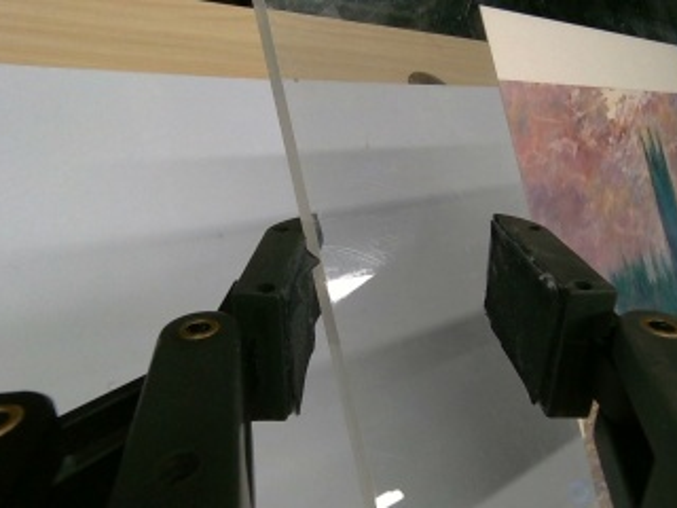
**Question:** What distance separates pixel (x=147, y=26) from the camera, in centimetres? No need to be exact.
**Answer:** Roughly 31 centimetres from the viewpoint.

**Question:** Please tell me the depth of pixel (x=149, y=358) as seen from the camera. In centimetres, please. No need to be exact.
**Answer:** 19 centimetres, roughly.

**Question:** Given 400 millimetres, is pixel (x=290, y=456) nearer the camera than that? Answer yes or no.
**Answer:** yes

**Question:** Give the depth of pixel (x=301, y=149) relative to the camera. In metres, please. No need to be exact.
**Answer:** Roughly 0.10 metres from the viewpoint.

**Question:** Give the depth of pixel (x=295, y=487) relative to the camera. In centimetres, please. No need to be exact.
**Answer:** 18 centimetres, roughly.

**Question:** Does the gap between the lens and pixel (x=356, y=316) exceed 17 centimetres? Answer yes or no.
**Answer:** no

